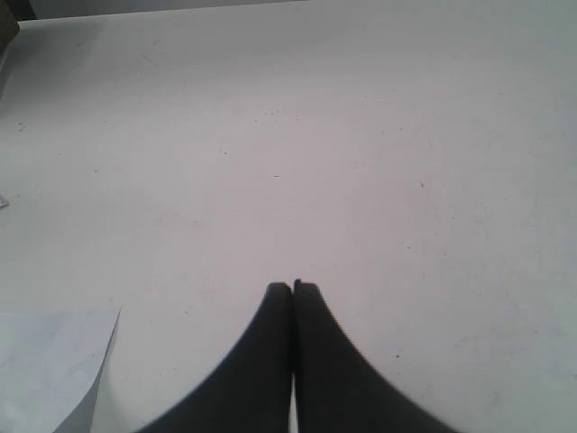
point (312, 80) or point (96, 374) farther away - point (312, 80)
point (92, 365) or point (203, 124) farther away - point (203, 124)
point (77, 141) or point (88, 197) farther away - point (77, 141)
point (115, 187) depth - 35 centimetres
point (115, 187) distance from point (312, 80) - 23 centimetres
